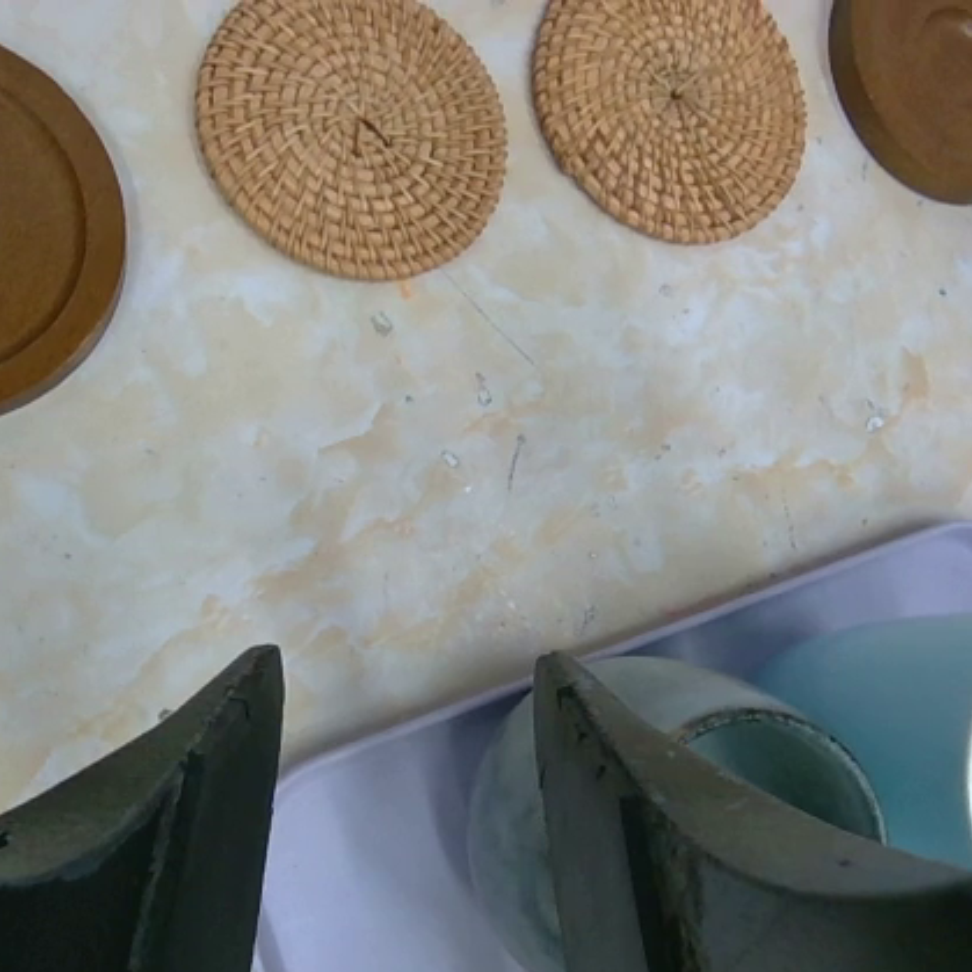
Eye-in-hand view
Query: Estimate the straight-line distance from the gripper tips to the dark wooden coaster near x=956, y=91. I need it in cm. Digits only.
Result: 35.0
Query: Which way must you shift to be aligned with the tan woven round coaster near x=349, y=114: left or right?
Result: left
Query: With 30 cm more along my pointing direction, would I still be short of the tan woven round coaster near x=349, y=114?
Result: No.
